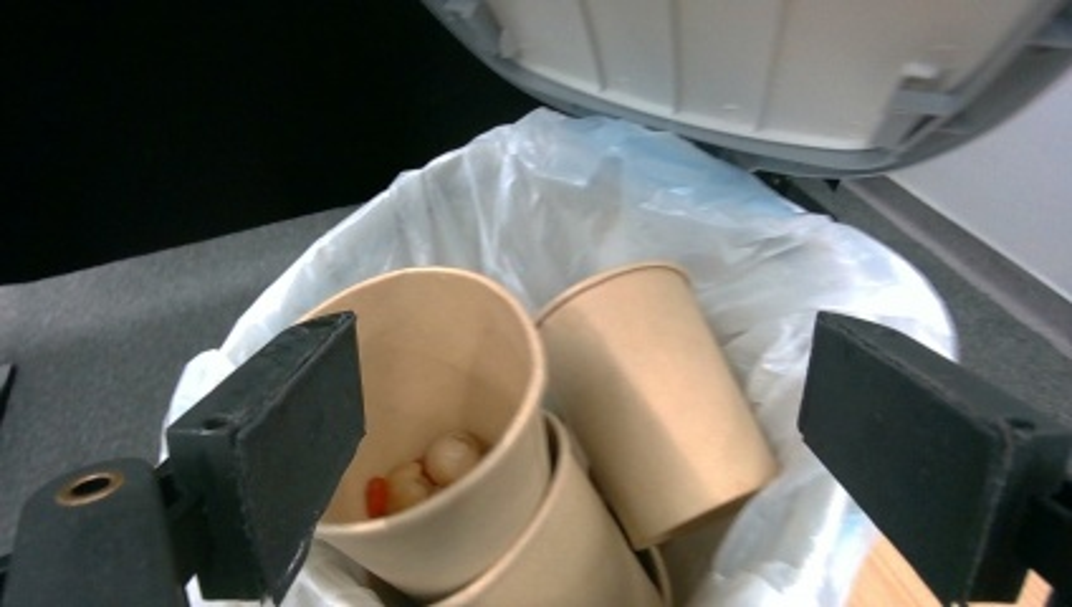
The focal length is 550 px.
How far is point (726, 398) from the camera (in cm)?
17.7
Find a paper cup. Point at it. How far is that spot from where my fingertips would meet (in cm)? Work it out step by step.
Where the fingertips would meet: pixel (577, 345), depth ≈ 11.2 cm
Paper cup: pixel (656, 413), depth ≈ 17.1 cm
Forward = object depth − fingertip depth = 17.1 − 11.2 = 5.9 cm
Right of the fingertips ≈ 2.9 cm
Down from the fingertips ≈ 2.6 cm
Straight-line distance = √(forward² + right² + down²) = √(5.9² + 2.9² + 2.6²) = 7.1 cm
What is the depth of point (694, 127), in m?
0.219
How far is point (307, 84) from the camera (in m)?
1.133
